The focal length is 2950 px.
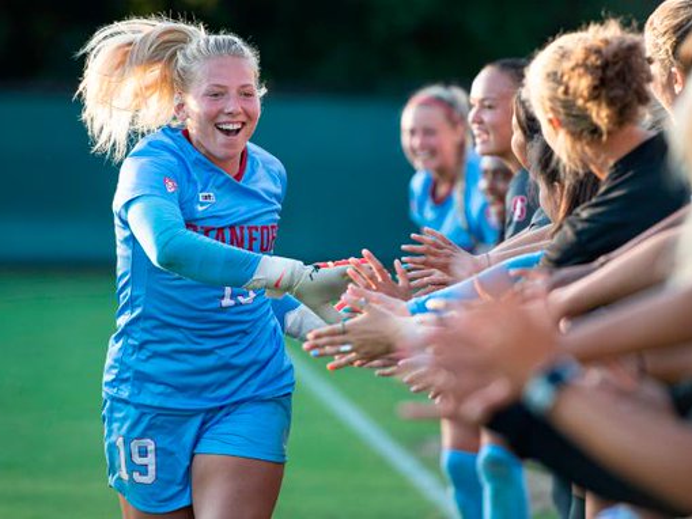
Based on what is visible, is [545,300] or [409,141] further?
[409,141]

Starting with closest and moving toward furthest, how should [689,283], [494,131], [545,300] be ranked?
[689,283]
[545,300]
[494,131]

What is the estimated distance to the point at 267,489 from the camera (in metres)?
9.84

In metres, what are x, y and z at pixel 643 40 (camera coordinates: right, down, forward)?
(0.88, -0.65, 8.75)

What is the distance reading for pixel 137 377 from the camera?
393 inches

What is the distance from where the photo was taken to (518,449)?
5671 millimetres

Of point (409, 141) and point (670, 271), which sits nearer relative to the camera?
point (670, 271)

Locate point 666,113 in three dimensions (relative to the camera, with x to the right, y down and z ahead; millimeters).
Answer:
(1090, -496, 10021)

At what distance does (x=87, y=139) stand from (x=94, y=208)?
1.08 meters

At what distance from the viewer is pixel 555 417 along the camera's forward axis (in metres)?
5.01

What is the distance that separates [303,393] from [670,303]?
1712 cm

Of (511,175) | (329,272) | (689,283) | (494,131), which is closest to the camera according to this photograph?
(689,283)

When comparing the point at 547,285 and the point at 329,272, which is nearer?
the point at 547,285

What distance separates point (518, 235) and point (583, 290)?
9.97 feet

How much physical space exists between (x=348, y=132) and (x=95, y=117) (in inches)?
1149

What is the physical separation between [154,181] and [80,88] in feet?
5.66

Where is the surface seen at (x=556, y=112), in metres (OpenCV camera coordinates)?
(0.57, -0.40, 8.03)

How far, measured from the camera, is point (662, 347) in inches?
212

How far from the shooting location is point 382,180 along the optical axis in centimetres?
4041

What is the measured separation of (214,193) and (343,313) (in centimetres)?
98

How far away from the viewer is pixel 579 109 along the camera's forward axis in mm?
7944

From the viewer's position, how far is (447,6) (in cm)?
4981

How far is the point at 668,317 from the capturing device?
5.25m
